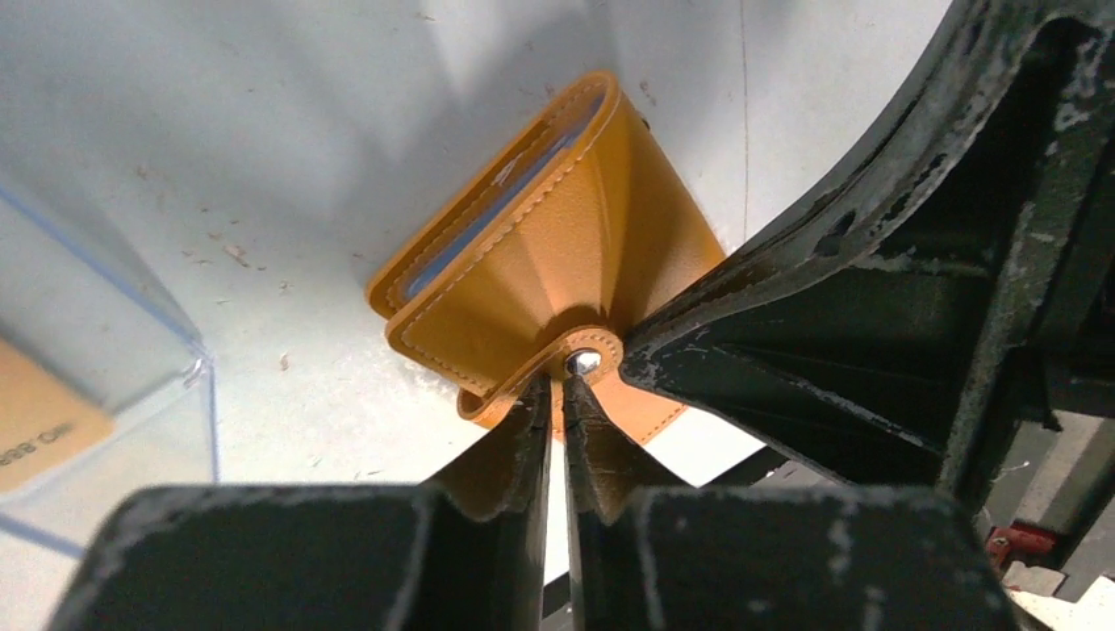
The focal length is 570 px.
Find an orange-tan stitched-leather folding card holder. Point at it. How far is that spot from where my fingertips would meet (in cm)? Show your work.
Where the fingertips would meet: at (555, 389), depth ≈ 14.9 cm
Orange-tan stitched-leather folding card holder: at (571, 239), depth ≈ 13.2 cm
Forward = object depth - fingertip depth = 13.2 - 14.9 = -1.7 cm
Right of the fingertips ≈ 0.4 cm
Down from the fingertips ≈ -3.7 cm
Total distance = √(forward² + right² + down²) = √((-1.7)² + 0.4² + (-3.7)²) = 4.1 cm
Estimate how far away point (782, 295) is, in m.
0.103
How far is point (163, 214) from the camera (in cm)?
10.4
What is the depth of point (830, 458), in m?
0.127
